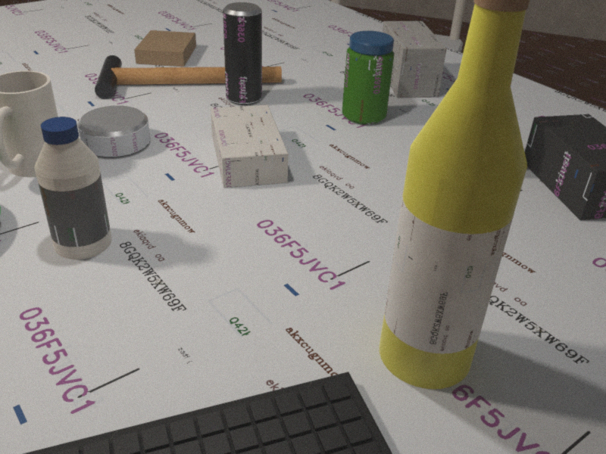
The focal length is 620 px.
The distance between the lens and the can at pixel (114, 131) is 74.5 centimetres.
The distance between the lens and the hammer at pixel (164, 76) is 93.7 centimetres.
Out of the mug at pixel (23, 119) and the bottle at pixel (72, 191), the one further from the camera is the mug.
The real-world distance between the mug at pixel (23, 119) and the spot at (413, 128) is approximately 49.6 centimetres.
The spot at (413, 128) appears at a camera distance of 86.3 centimetres.
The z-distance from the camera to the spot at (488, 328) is 54.4 centimetres.
